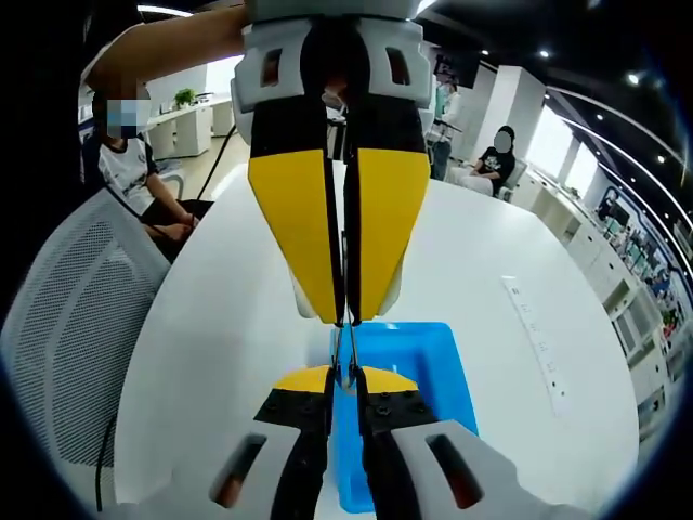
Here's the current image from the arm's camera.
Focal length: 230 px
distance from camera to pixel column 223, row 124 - 112.5 inches.
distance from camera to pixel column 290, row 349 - 8.9 inches.
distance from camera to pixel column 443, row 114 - 57.3 inches.
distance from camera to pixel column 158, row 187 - 24.0 inches.
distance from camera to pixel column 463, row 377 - 6.8 inches.
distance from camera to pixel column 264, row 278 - 11.3 inches.
